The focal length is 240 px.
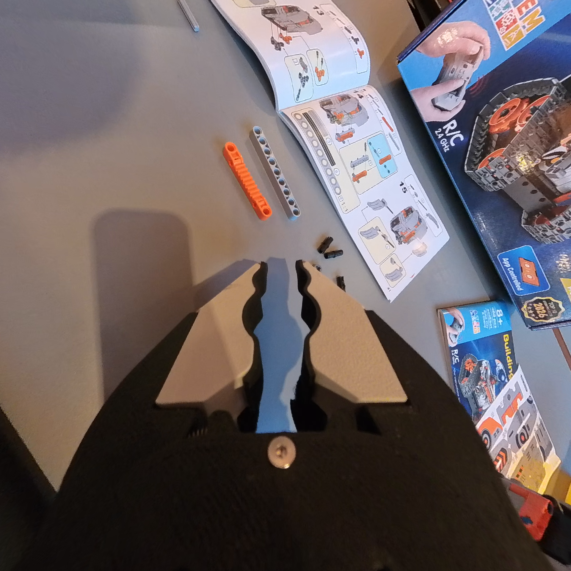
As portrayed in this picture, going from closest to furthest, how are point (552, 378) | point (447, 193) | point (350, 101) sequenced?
point (350, 101) → point (447, 193) → point (552, 378)

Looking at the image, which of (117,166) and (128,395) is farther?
(117,166)

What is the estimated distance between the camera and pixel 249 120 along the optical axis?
0.592 feet

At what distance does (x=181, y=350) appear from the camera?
79mm

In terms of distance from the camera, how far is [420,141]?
274 millimetres

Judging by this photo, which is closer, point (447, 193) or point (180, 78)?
point (180, 78)

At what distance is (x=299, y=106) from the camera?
200 millimetres

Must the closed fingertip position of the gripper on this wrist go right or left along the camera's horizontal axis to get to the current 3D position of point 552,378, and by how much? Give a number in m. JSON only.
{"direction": "right", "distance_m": 0.360}

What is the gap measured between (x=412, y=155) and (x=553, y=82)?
105 millimetres

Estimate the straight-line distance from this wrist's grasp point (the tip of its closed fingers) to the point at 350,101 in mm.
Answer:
181

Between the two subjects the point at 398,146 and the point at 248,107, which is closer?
the point at 248,107

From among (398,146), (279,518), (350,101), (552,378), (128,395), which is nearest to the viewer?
(279,518)

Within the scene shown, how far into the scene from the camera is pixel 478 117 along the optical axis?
22.1 cm

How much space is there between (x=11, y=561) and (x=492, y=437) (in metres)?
0.352

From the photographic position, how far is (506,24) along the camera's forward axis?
0.192 metres

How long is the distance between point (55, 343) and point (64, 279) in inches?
1.23

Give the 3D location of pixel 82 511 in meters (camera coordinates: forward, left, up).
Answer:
(0.045, 0.038, -0.043)

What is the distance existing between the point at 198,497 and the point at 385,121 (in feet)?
0.997

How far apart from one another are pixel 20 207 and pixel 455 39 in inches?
13.48

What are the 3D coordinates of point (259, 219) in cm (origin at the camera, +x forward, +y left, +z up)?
(17.2, 1.9, 4.7)

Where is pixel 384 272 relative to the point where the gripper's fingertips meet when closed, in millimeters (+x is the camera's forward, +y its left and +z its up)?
(63, -91, -2)

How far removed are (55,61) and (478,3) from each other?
310 millimetres

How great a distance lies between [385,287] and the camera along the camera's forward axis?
8.37 inches

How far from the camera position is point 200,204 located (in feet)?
0.510

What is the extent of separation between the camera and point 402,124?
263mm

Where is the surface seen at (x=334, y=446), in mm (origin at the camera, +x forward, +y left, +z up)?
(51, -10, -34)

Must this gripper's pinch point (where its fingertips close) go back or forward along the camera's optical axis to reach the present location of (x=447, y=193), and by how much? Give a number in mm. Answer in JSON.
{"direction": "forward", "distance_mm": 128}
